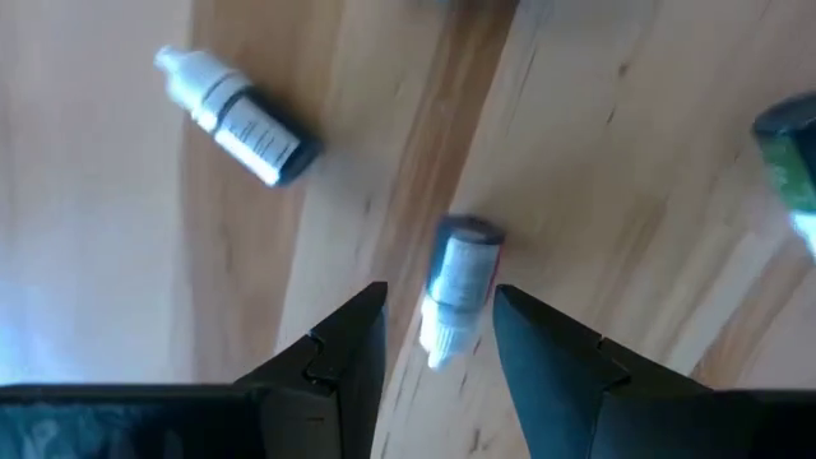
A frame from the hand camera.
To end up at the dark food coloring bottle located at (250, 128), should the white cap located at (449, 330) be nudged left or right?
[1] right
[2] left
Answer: [2] left
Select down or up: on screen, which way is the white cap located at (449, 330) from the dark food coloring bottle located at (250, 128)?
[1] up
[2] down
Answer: [2] down
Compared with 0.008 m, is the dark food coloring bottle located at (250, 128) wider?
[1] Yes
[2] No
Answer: [1] Yes
